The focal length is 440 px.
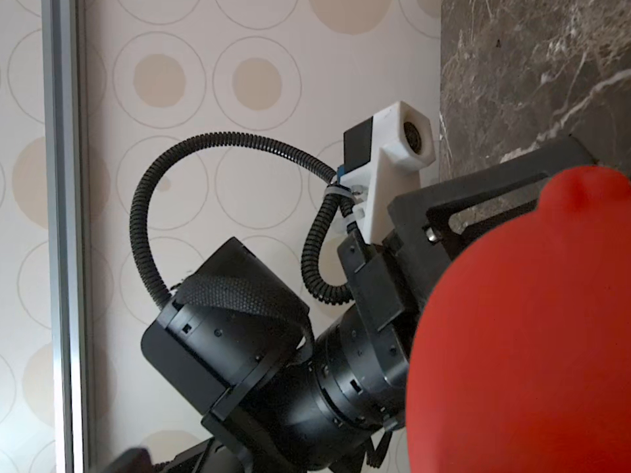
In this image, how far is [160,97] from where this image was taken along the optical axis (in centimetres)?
54.4

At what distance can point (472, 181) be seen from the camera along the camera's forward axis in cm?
17.1

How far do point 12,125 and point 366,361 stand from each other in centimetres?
52.8

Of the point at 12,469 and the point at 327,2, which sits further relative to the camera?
the point at 12,469

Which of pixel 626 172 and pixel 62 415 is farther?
pixel 62 415

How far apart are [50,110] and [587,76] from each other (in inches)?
20.76

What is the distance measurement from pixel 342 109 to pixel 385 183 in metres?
0.330

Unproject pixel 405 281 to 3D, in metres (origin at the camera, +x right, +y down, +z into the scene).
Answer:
(0.038, 0.017, 0.177)

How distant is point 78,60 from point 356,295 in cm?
48.7

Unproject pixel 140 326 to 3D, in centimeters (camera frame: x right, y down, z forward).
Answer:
(-20.7, 10.0, 57.6)

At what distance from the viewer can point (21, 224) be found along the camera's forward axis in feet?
1.836

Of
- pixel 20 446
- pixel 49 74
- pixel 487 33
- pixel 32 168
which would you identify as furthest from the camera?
pixel 20 446

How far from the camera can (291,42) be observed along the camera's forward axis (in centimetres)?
53.4

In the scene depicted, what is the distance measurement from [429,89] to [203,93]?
0.907 feet

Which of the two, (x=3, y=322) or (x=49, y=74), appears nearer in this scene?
(x=49, y=74)

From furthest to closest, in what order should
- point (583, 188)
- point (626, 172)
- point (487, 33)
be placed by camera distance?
point (487, 33)
point (626, 172)
point (583, 188)

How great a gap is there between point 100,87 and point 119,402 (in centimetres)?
35.4

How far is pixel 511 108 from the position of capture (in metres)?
0.290

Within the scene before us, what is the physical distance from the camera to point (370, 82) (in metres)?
0.537

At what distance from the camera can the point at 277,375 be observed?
0.244 meters

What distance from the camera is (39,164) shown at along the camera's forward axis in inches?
21.73

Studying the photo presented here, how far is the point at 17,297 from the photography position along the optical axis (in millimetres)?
570

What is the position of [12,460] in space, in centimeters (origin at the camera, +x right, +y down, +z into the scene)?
(-35.6, 24.8, 59.4)
